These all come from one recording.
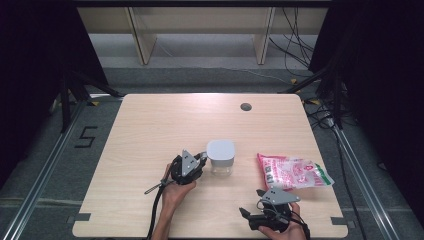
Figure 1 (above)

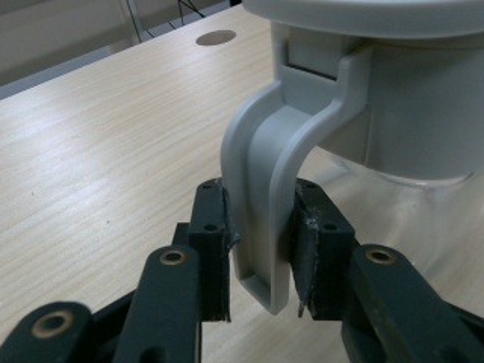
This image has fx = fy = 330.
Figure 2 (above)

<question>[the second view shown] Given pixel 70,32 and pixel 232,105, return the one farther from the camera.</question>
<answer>pixel 70,32</answer>
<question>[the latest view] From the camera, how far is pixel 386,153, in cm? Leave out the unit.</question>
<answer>8.2</answer>
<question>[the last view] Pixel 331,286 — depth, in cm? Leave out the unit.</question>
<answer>7.8</answer>
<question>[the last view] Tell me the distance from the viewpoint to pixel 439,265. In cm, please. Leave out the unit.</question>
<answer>14.4</answer>
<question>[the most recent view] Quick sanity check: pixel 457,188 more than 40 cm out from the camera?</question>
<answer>No</answer>
